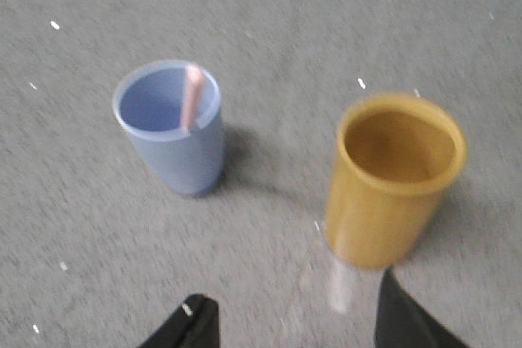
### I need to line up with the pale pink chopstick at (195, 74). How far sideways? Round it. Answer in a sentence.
Lining my fingers up with the pale pink chopstick at (195, 74) takes a sideways move of 0.07 m to the left.

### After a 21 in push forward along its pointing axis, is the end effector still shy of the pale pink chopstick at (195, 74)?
No.

